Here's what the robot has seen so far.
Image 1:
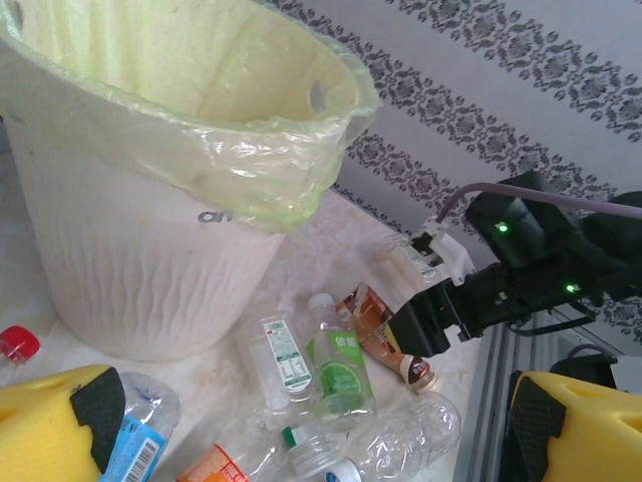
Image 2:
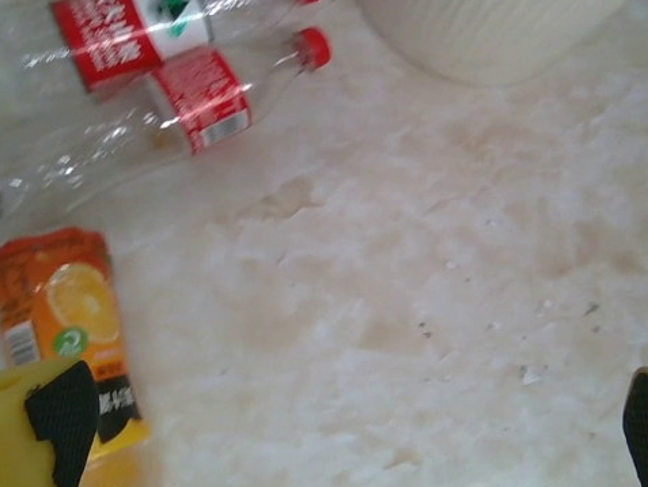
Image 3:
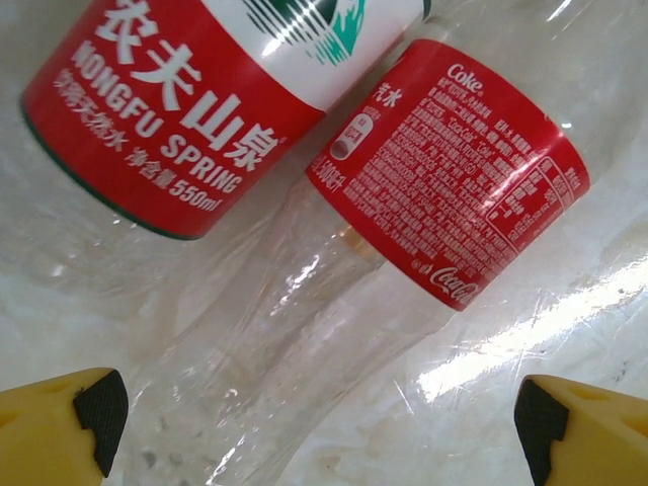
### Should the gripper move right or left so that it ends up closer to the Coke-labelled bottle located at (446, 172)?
right

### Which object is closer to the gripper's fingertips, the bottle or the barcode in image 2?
the barcode

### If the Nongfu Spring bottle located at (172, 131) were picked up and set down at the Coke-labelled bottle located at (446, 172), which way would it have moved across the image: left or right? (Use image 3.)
right

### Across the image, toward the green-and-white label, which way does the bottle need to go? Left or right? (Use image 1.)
right

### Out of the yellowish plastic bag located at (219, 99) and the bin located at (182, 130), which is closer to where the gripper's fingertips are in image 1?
the bin

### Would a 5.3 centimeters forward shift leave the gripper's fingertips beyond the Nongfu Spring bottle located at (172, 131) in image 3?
yes

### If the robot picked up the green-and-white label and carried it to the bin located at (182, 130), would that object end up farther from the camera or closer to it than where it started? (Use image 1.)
closer

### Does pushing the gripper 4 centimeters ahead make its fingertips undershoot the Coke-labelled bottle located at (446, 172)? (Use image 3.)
no

